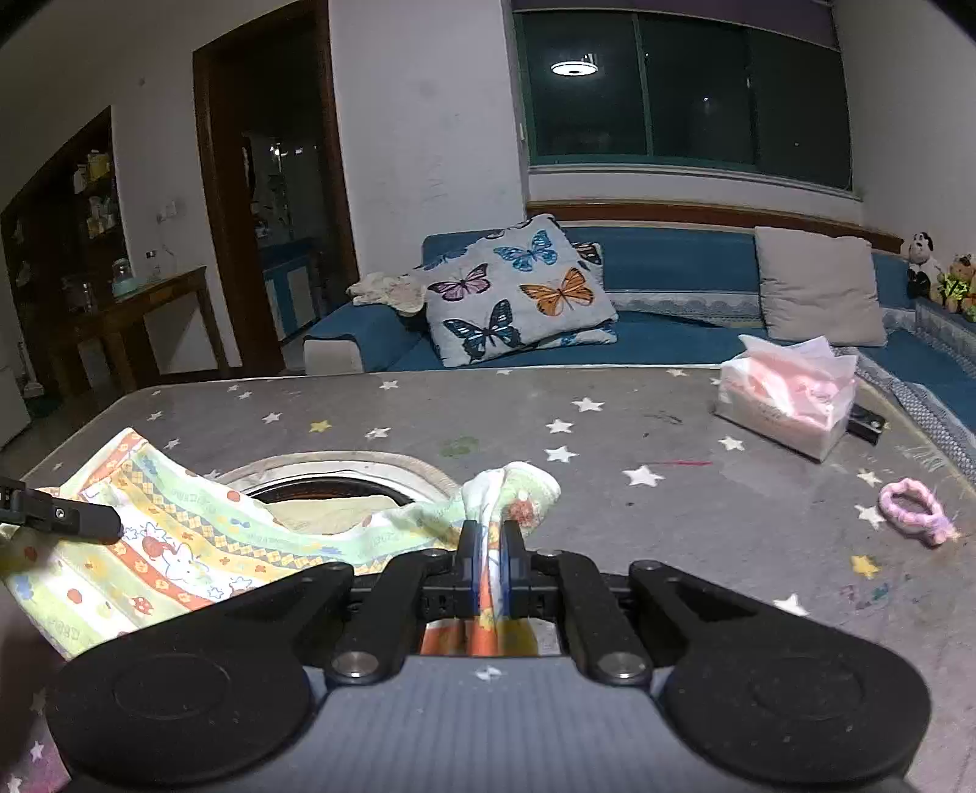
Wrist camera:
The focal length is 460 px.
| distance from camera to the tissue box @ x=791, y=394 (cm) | 32 |
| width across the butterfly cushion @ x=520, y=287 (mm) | 577 |
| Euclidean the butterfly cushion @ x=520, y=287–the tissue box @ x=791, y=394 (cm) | 120 |
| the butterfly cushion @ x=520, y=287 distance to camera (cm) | 144 |
